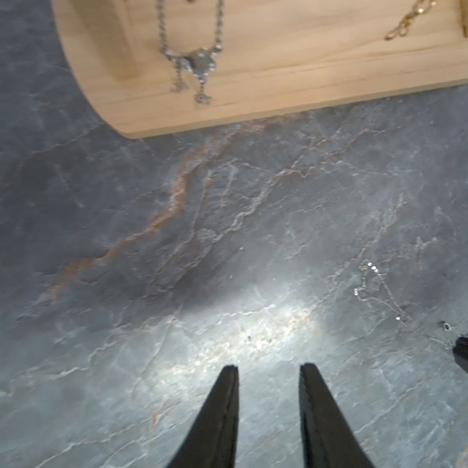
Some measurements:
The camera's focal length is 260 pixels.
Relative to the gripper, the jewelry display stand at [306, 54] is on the right.
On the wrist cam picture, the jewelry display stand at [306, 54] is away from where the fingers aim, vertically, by 10.4 centimetres up.
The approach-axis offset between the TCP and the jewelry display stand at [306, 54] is 10.7 centimetres.
